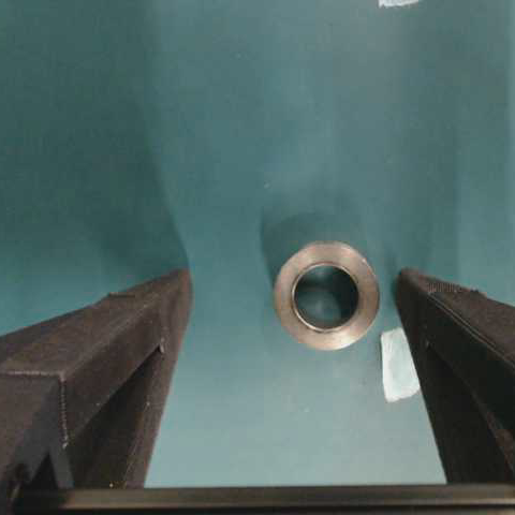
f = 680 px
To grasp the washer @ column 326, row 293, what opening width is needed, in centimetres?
2.5 centimeters
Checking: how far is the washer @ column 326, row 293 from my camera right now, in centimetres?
16.8 centimeters
